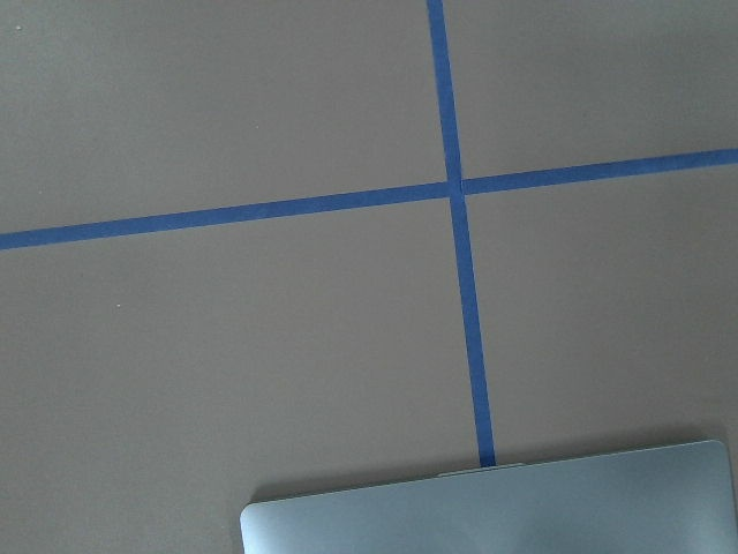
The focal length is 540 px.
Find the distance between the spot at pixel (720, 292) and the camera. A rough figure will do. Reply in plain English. Somewhere near 344 millimeters.
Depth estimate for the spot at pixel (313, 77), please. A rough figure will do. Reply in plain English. 344 millimeters from the camera.
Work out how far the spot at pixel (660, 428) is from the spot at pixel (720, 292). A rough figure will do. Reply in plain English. About 96 millimeters, straight-line.
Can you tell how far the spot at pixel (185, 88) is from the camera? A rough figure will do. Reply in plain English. Depth: 345 millimeters.
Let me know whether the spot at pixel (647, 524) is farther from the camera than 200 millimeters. Yes.
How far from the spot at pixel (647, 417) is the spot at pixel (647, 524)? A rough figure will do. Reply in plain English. About 67 millimeters, straight-line.
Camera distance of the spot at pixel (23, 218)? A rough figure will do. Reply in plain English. About 348 millimeters from the camera.
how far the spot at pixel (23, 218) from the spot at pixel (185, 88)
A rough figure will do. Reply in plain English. ~135 millimeters
